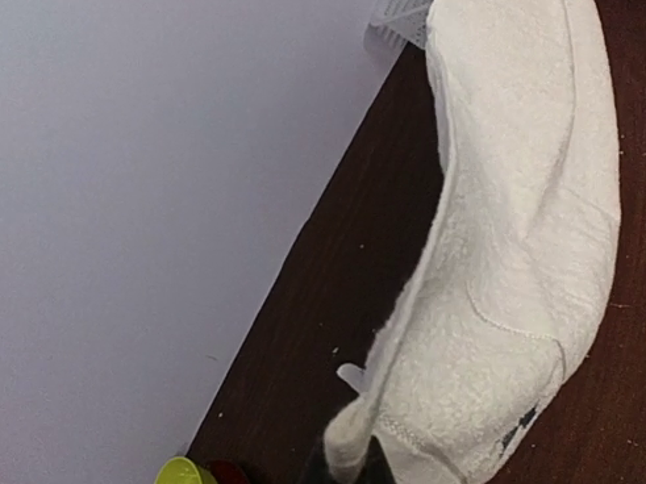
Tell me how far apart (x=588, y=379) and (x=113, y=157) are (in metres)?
0.54

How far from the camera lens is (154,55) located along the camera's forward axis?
491mm

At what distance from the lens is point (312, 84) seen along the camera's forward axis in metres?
0.64

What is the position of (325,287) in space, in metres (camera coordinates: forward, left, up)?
(0.569, -0.003, -0.058)

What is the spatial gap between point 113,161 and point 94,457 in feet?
1.31

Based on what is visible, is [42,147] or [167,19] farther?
[167,19]

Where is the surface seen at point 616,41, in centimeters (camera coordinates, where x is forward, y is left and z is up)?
(42.7, -36.4, 24.8)

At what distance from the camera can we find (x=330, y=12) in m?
0.64

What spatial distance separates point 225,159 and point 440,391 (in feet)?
1.67

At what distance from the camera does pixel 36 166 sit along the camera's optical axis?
0.43 meters

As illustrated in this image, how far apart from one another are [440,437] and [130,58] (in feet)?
1.73

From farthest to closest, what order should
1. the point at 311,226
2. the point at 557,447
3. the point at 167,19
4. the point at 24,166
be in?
1. the point at 311,226
2. the point at 167,19
3. the point at 24,166
4. the point at 557,447

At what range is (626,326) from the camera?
298mm

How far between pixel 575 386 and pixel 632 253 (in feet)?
0.41

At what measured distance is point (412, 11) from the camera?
0.69 meters

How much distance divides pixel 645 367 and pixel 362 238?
37.1cm

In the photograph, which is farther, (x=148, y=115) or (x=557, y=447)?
(x=148, y=115)

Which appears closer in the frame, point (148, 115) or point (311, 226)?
point (148, 115)

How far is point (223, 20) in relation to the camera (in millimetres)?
536

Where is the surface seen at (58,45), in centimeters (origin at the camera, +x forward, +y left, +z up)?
(41.7, 30.9, 22.3)

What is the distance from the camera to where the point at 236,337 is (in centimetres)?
62.7

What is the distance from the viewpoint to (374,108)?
0.70 meters

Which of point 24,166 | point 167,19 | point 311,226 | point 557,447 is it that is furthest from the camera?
point 311,226
